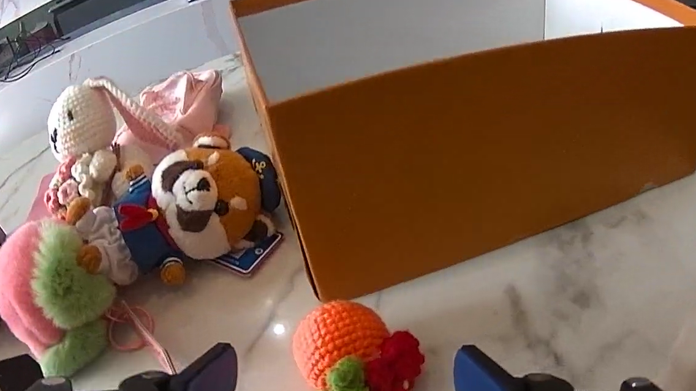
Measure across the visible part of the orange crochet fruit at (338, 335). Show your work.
Physical size ≈ 4.1 cm
Opposite edges: (297, 364), (374, 312)
Size in the image = √((374 - 297)² + (364 - 312)²) = 93 px
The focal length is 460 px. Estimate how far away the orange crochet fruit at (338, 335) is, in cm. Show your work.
Depth = focal length · physical size / size in the image = 460 · 4.1 / 93 = 20.3 cm
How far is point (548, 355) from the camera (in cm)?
20.3
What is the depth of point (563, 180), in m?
0.233
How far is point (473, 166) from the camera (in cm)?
20.8
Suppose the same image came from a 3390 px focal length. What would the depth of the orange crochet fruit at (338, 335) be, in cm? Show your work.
Depth = focal length · physical size / size in the image = 3390 · 4.1 / 93 = 149.5 cm
